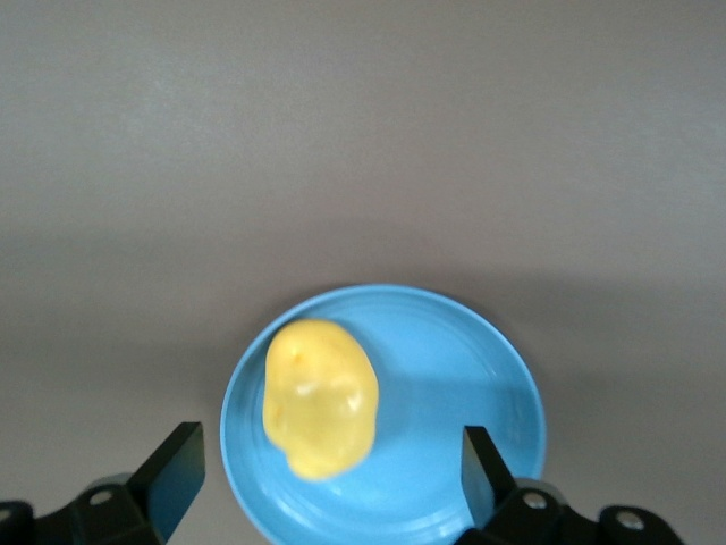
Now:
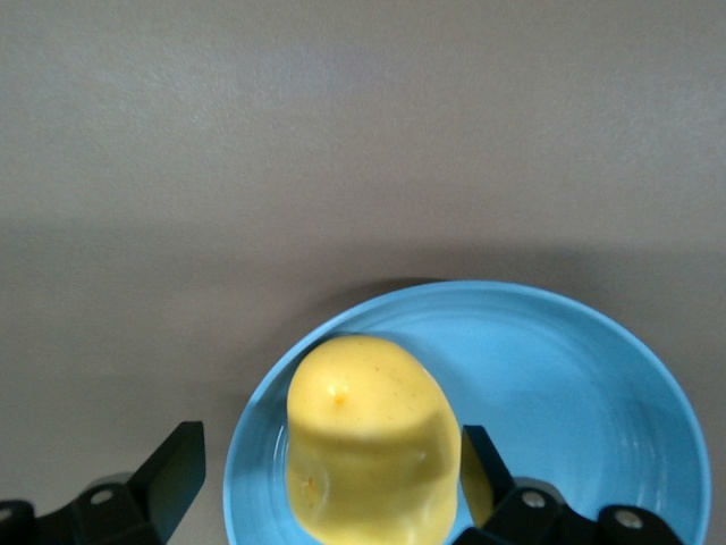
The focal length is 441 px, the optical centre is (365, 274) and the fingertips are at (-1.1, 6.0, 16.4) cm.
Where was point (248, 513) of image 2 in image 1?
[236, 440]
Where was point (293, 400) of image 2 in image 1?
[268, 359]
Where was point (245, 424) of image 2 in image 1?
[236, 377]
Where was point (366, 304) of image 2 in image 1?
[322, 297]
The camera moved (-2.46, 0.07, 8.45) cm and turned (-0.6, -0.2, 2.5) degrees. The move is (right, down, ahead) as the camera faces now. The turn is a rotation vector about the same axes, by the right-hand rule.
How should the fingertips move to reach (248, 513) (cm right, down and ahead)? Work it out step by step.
Same point in image 1: (236, 440)
Lens distortion: small
Corrected for the turn = (236, 440) rotated by (0.6, 0.2, -2.5) degrees = (245, 440)
Shift in y = 440 − 513 = -73 px
Pixels from centre = 440 − 274 = 166 px
Depth = (focal length × move down − pixels from centre × move ahead) / shift = (441 × 0.07 − 166 × 8.45) / (-73) = (30.87 − 1402.7) / (-73) = -1371.83 / (-73) = 18.8 cm
Right of the camera = (x − centre x) × depth / focal length = (248 − 365) × 18.8 / 441 = -5.0 cm
Down from the camera = (y − centre y) × depth / focal length = (513 − 274) × 18.8 / 441 = 10.2 cm
From the fingertips = (right, down, depth) − fingertips = (-5.0, 10.2, 18.8) − (-1.1, 6.0, 16.4) = (-3.9, 4.2, 2.4) cm
Would the fingertips close on that exact spot? no
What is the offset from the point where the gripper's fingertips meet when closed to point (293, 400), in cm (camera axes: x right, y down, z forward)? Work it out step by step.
Same point in image 1: (268, 359)
Lens distortion: small
Corrected for the turn = (268, 359) rotated by (0.6, 0.2, -2.5) degrees = (273, 358)
Shift in y = 358 − 400 = -42 px
Pixels from centre = 358 − 274 = 84 px
Depth = (focal length × move down − pixels from centre × move ahead) / shift = (441 × 0.07 − 84 × 8.45) / (-42) = (30.87 − 709.8) / (-42) = -678.93 / (-42) = 16.2 cm
Right of the camera = (x − centre x) × depth / focal length = (293 − 365) × 16.2 / 441 = -2.6 cm
Down from the camera = (y − centre y) × depth / focal length = (400 − 274) × 16.2 / 441 = 4.6 cm
From the fingertips = (right, down, depth) − fingertips = (-2.6, 4.6, 16.2) − (-1.1, 6.0, 16.4) = (-1.5, -1.4, -0.2) cm
Would the fingertips close on that exact spot? maybe
